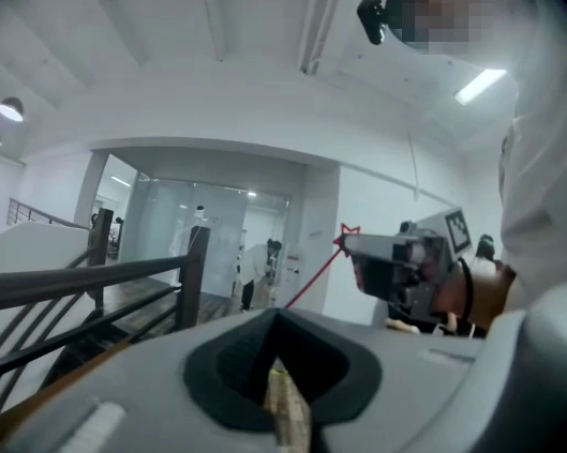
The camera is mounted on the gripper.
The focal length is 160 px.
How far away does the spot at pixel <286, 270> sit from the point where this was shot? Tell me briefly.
From where the picture was taken, the spot at pixel <286, 270> is about 112.1 in away.
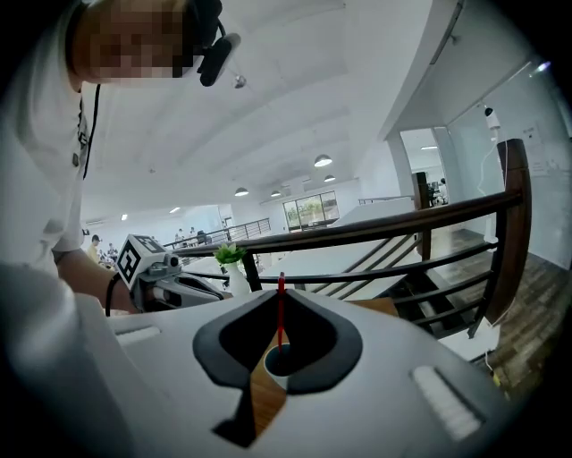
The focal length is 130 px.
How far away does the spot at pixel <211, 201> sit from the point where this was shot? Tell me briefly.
From where the picture was taken, the spot at pixel <211, 201> is about 213.0 in away.
